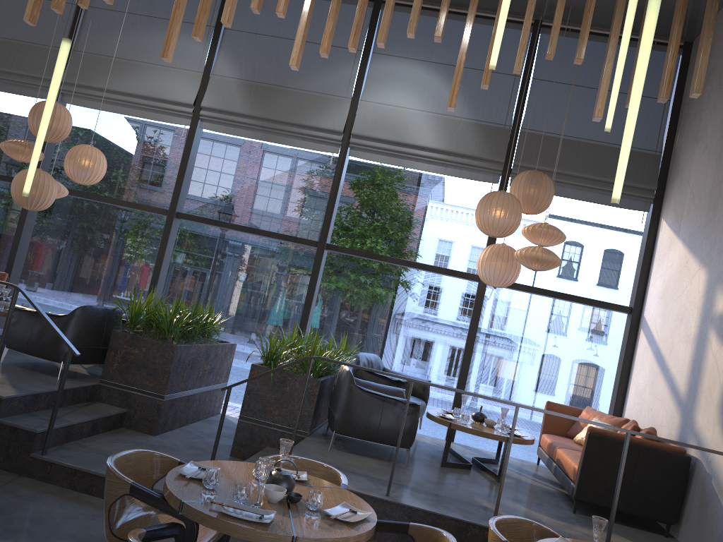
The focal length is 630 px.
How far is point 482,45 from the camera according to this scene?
798 centimetres

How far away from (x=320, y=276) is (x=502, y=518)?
4.69m

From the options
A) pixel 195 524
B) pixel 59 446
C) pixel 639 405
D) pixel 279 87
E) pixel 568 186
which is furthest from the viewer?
pixel 279 87

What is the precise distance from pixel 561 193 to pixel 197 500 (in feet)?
20.0

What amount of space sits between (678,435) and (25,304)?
6.95 m

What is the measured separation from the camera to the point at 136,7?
28.4 ft

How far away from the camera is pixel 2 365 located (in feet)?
19.7

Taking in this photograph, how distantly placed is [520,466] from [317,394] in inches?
101

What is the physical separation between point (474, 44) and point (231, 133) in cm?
334

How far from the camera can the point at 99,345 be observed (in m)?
6.27

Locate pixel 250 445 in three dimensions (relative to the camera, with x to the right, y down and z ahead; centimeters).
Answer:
(-106, 166, 596)

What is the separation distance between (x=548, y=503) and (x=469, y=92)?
498 centimetres

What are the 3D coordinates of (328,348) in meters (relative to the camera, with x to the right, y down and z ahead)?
(-0.36, 0.85, 6.87)

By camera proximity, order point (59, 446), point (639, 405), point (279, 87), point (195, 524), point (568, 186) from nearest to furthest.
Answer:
point (195, 524) < point (59, 446) < point (639, 405) < point (568, 186) < point (279, 87)

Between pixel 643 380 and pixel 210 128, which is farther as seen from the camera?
pixel 210 128

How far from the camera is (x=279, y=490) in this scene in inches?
125

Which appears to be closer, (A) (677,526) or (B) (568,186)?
(A) (677,526)

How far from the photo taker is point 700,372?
5399mm

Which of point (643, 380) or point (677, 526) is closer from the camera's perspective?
point (677, 526)

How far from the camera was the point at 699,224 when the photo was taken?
615cm

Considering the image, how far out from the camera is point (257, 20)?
27.6 feet

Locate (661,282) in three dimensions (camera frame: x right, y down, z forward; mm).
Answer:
(3305, 128, 6888)

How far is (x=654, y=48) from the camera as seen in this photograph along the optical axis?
7704mm
